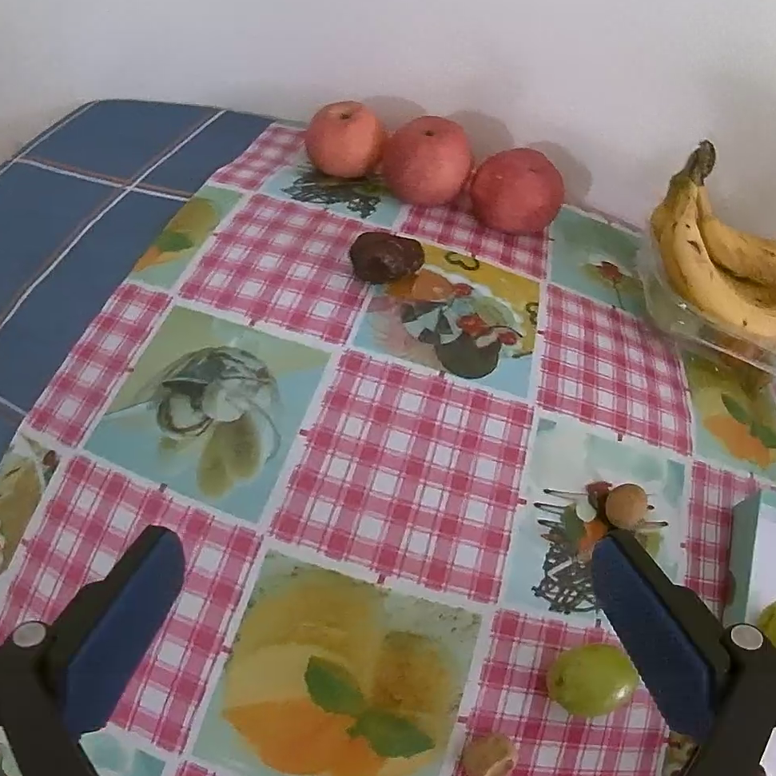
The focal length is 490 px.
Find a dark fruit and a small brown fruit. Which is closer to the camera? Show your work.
Dark fruit: pixel (387, 256), depth ≈ 30.8 cm
Small brown fruit: pixel (625, 505), depth ≈ 24.9 cm
Depths: 24.9 < 30.8
Closer to the camera: small brown fruit
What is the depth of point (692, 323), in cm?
30.2
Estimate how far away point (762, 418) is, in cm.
32.0
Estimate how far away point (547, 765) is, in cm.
18.3
